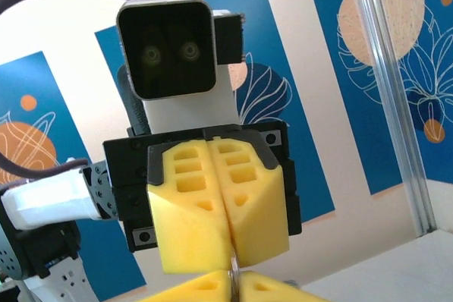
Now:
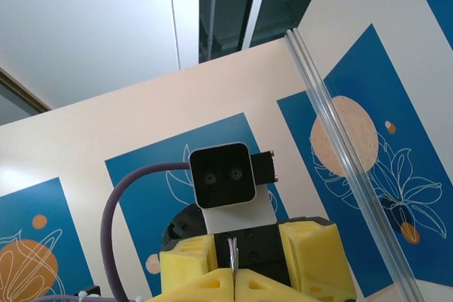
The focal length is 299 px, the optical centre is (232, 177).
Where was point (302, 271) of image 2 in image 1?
moved
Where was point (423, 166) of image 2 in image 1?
out of view
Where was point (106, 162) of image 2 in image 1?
[96, 34]
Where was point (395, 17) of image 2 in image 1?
out of view
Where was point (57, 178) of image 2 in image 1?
[40, 53]
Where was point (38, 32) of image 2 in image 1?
out of view
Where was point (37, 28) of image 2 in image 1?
out of view
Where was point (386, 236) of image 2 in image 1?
[405, 134]
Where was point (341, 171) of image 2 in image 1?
[368, 59]
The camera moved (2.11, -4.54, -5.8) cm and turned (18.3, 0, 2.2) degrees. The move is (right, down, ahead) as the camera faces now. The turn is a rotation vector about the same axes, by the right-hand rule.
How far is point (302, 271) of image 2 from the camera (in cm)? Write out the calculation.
Same point in image 1: it moved, so can't triangulate
Depth by eye ≈ 11.2 cm
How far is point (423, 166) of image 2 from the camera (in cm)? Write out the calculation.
Same point in image 1: out of view, so can't triangulate
Depth by eye ≈ 64.2 cm
